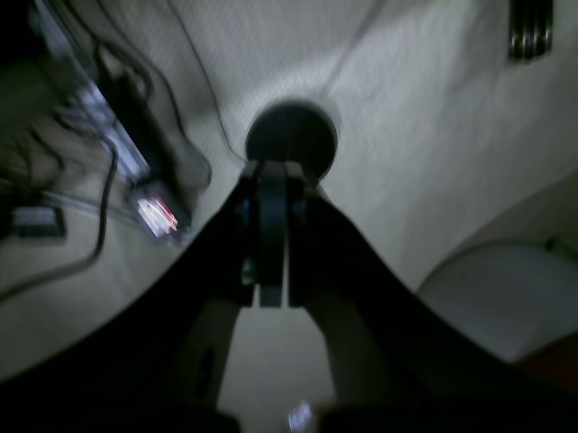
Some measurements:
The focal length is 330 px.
Give a pixel on the dark round disc, and its distance along the optical axis in mm.
(291, 139), 761 millimetres
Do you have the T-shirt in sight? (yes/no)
No
Compute the norm of the vector from the surface at (205, 58) to the surface at (508, 272). [mm] No need to be exact.
Around 1077 millimetres
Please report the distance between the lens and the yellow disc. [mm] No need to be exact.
I can't answer that: there isn't a yellow disc in the photo.
